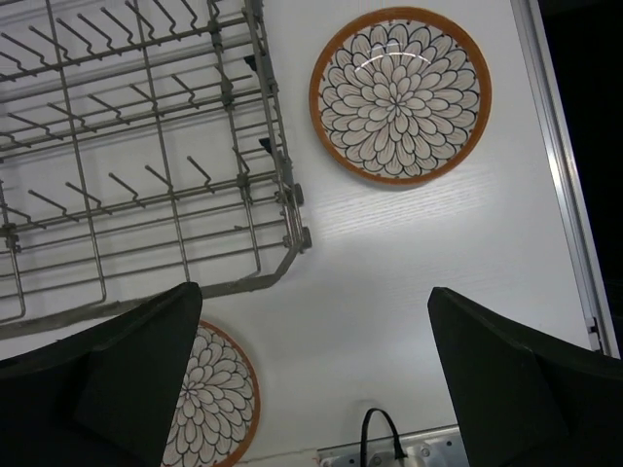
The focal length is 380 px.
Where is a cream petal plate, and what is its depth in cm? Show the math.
Position in the image: (401, 85)
Edges: (316, 67), (485, 123)
Span in pixels = √((485 - 316)² + (123 - 67)²) = 178 px
Actual span ≈ 20.5 cm
Distance from the camera = focal length · actual span / span in pixels = 380 · 20.5 / 178 = 43.8 cm
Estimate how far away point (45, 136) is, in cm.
49.3
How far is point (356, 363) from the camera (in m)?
0.48
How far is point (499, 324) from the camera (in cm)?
10.1
